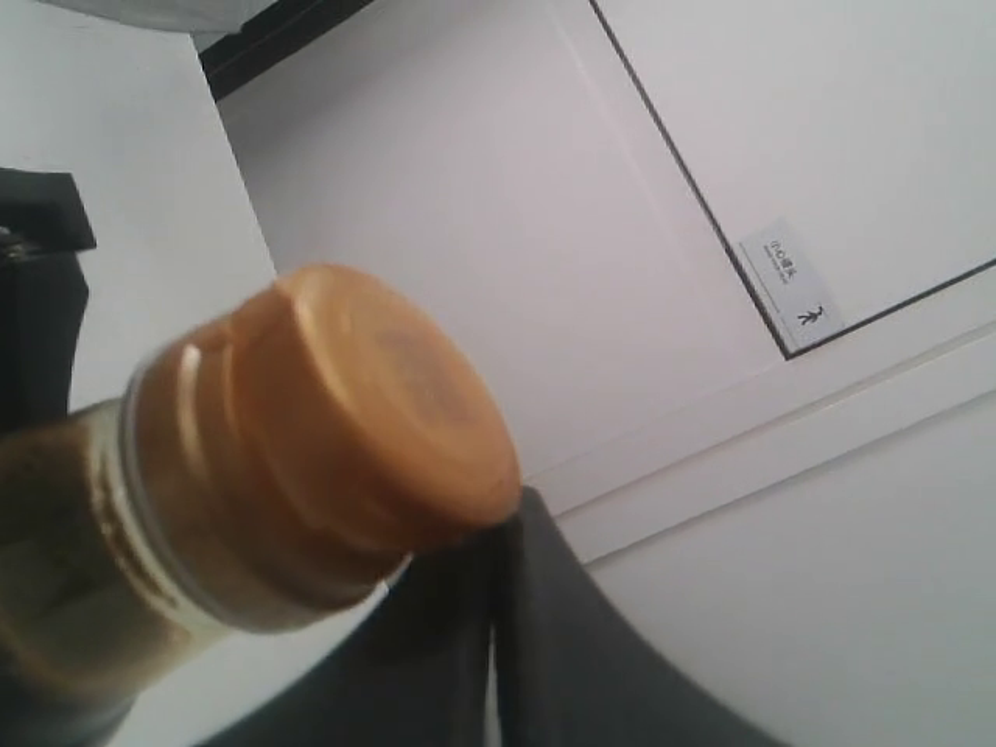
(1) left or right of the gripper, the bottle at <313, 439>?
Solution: Left.
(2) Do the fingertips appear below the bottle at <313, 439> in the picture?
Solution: Yes.
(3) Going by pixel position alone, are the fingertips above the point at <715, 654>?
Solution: Yes.
